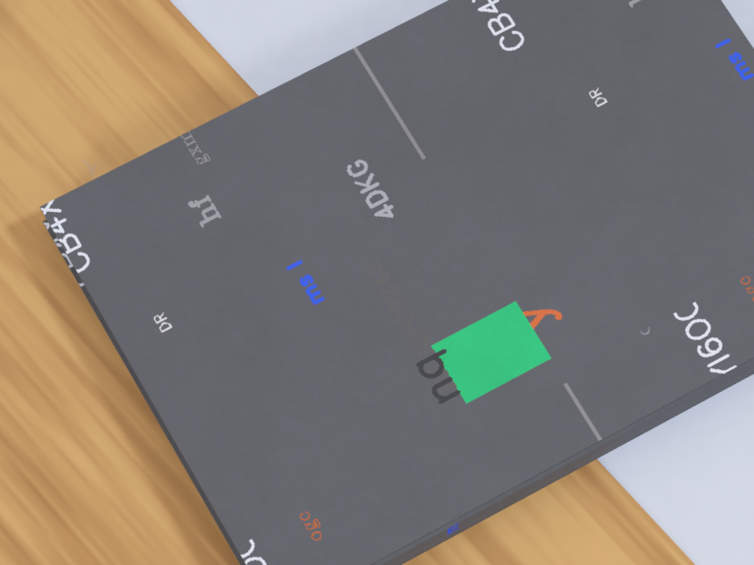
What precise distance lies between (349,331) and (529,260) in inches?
1.86

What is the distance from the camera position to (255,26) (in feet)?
2.799

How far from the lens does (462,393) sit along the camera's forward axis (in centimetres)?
80.6

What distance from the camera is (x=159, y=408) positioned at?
0.803 meters

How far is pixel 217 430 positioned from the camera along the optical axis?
802 millimetres

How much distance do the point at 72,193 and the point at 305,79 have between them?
6.4 cm

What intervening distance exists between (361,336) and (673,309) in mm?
75

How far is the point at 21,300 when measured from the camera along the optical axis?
2.704ft

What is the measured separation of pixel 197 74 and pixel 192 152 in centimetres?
2.8

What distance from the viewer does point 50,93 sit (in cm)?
84.5

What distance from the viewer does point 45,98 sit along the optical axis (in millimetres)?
845

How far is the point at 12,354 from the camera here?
819 mm

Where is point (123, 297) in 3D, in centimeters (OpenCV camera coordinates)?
(-6.1, 0.4, 81.4)

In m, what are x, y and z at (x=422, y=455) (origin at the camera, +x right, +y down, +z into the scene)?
(0.011, 0.041, 0.800)

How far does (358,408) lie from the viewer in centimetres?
80.4

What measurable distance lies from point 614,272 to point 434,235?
44 mm

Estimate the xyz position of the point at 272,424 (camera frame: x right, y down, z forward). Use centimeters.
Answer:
(-2.5, 3.4, 80.2)

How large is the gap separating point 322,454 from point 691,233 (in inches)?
4.18
